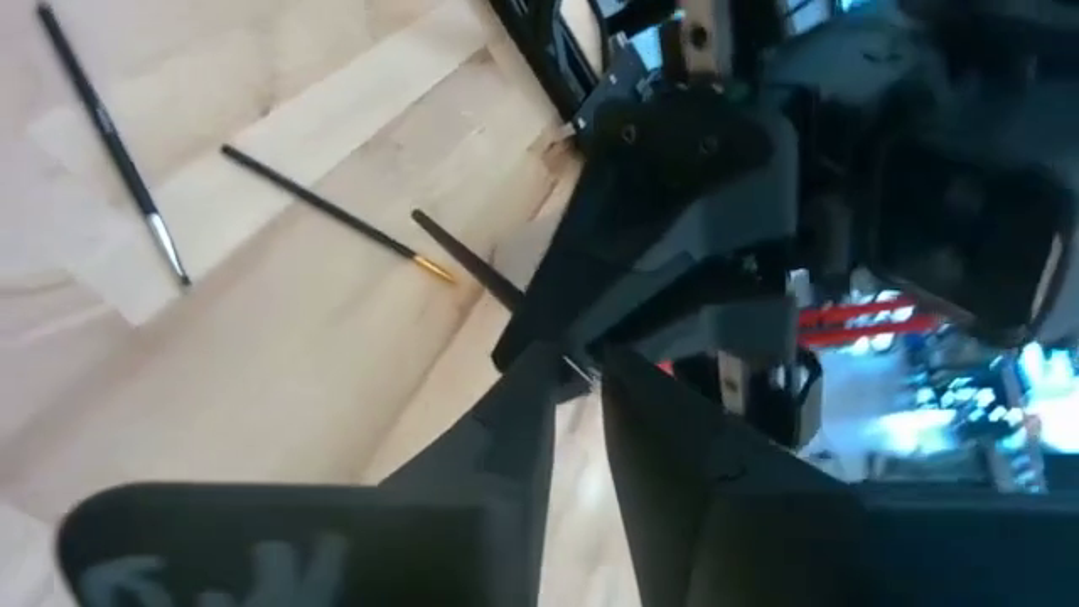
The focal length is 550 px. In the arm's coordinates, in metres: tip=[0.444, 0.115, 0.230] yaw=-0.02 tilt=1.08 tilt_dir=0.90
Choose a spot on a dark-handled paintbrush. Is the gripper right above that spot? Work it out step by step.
Dark-handled paintbrush: pixel (233, 154)
Where the gripper would land: (176, 483)
Error right in the image ≈ -0.019 m, after correcting for the viewing angle (in raw pixels, the point is right of the landing spot)
Error up in the image ≈ 0.171 m
Image right, in the arm's axes = (cos(yaw), sin(yaw)) = (cos(-0.02), sin(-0.02)) = (1.000, -0.020)
Image up, in the arm's axes = (-sin(yaw), cos(yaw)) = (0.020, 1.000)
Move = error right × image right + error up × image up = -0.019 × (1.000, -0.020) + 0.171 × (0.020, 1.000) = (-0.016, 0.171) m
Target = tip + move = (0.444, 0.115) + (-0.016, 0.171) = (0.428, 0.286) m
Distance to move = √((-0.016)² + 0.171²) = 0.172 m
Lined up (within 0.02 m)? 0.172 ≥ 0.02, so no
